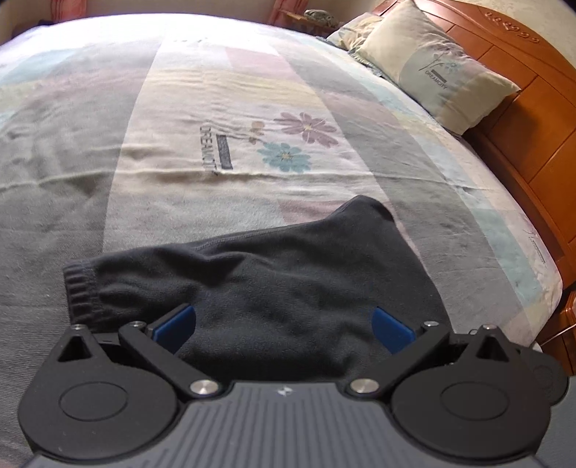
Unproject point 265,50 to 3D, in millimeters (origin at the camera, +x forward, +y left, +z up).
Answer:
(682, 66, 553)

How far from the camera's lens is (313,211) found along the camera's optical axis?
0.30 meters

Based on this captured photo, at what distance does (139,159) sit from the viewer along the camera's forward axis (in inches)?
10.05

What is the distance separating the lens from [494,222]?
0.48 metres

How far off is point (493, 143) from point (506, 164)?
104 millimetres

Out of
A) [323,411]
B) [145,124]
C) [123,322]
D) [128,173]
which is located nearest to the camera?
[323,411]

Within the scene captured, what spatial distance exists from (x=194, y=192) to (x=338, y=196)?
172 millimetres

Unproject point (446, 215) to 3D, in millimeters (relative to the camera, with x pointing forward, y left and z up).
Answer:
(404, -269, 34)

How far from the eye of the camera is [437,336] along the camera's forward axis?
0.08 m

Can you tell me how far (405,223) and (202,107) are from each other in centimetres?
33.5

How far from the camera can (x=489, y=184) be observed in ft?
2.10

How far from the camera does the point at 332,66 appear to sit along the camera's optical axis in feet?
2.59

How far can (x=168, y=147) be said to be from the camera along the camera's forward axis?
282 mm

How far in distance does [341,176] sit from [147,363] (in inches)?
13.20

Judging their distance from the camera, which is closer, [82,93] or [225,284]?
[225,284]

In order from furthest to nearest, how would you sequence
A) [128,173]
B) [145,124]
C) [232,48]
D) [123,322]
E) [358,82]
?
[358,82] → [232,48] → [145,124] → [128,173] → [123,322]

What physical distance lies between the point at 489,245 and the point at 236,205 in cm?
46.1

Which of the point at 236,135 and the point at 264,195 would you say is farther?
the point at 236,135

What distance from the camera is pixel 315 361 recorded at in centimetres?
16.7

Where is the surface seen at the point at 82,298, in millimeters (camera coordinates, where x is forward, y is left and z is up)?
(122, 120, -37)

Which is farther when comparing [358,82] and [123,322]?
[358,82]

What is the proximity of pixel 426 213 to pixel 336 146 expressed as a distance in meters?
0.18

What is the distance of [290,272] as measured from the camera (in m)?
0.21
